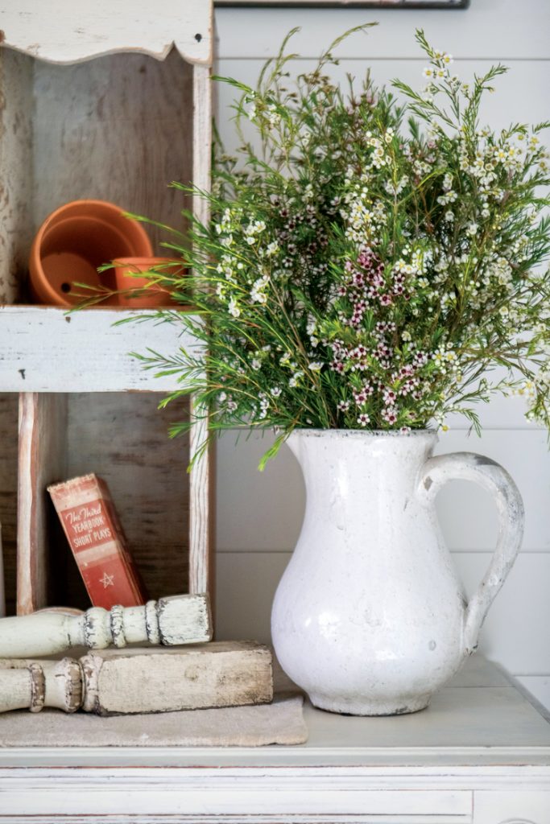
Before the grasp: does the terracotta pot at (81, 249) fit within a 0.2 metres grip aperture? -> yes
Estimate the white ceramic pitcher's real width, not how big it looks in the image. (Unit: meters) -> 0.21 metres
